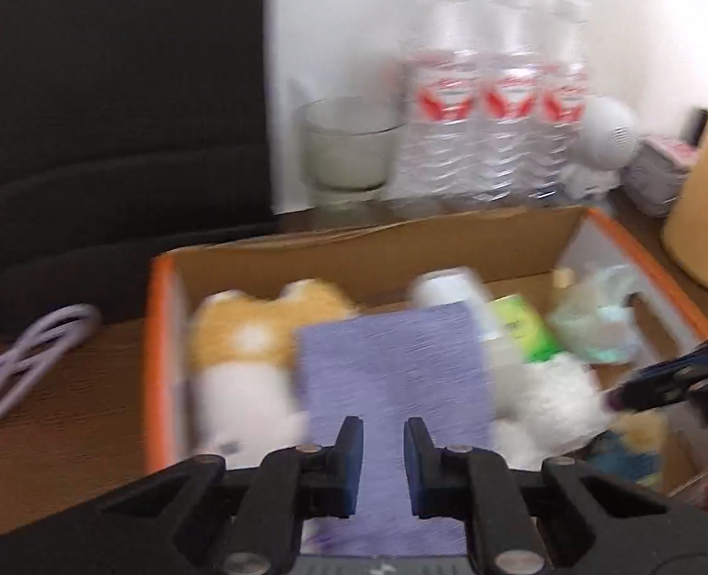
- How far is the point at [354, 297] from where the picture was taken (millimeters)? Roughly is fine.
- ~341 millimetres
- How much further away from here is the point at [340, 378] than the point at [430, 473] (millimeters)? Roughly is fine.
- ~141 millimetres
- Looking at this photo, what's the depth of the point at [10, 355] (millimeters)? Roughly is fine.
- ~261 millimetres
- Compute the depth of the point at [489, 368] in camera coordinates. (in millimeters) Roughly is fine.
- ~233 millimetres
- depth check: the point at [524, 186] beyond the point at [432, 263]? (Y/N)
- Y
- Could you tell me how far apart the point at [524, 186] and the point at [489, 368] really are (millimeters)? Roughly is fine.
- ~273 millimetres
